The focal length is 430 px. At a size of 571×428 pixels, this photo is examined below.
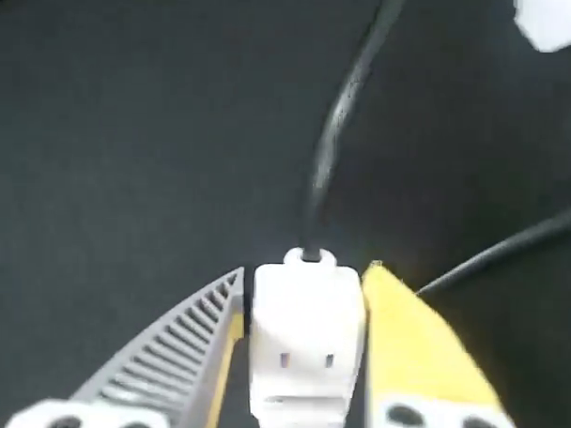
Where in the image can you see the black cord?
(344,105)

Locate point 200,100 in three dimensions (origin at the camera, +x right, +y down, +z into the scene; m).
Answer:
(-0.034, -0.045, 0.170)

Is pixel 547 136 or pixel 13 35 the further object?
pixel 13 35

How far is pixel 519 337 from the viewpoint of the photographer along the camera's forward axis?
0.149 meters

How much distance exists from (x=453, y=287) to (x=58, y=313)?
0.147 meters

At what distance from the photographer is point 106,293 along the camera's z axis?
0.163 m

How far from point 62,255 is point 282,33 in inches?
4.88

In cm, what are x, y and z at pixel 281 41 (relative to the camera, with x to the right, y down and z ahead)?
(-0.2, -6.9, 17.1)

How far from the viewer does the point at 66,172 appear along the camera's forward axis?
171 millimetres

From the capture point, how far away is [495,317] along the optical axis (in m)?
0.150

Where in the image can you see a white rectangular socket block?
[306, 342]

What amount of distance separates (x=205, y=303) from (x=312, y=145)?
8.0 centimetres

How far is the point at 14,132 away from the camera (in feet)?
0.578

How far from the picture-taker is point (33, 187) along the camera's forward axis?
6.76 inches

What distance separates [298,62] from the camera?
0.169m

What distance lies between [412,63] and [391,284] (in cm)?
9.1

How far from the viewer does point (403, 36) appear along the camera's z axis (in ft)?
0.546

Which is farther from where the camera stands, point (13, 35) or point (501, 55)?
point (13, 35)

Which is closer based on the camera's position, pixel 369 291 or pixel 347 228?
pixel 369 291
